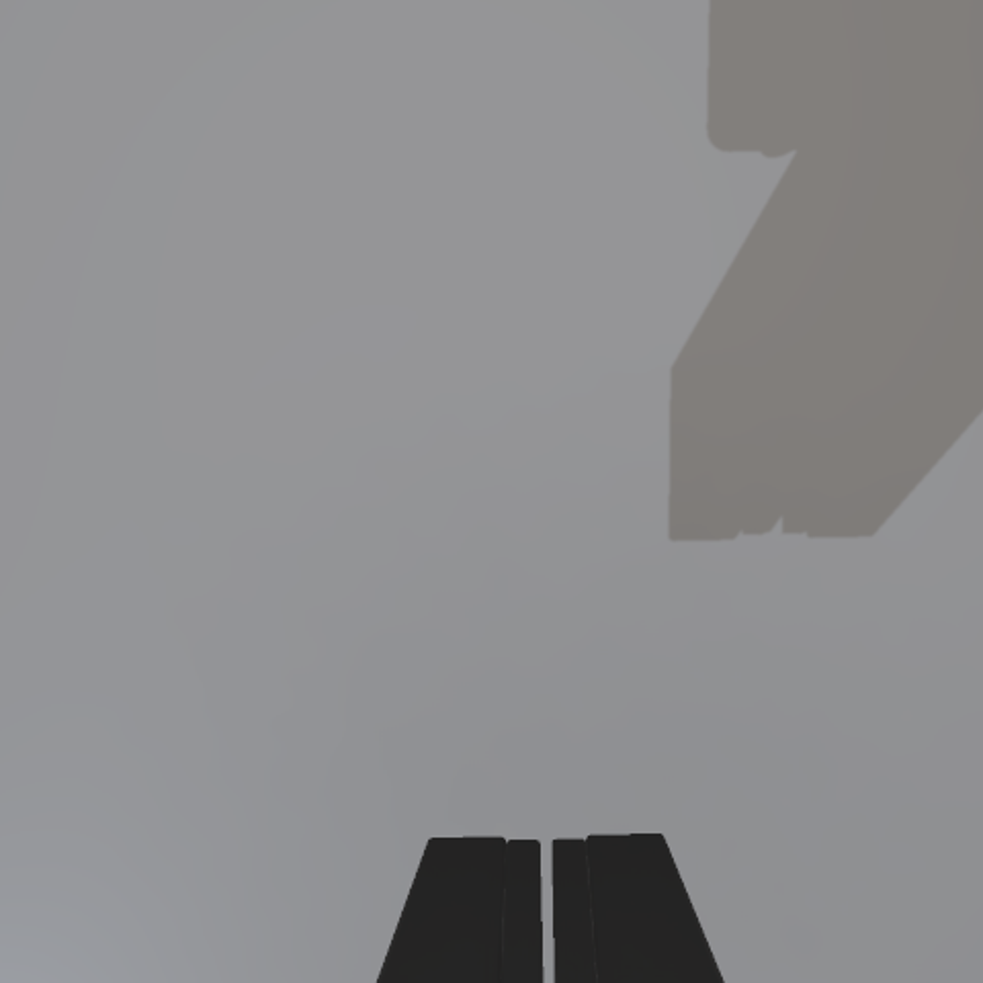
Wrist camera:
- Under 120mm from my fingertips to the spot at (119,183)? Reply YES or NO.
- YES
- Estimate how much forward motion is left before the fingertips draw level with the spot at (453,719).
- 0.02m
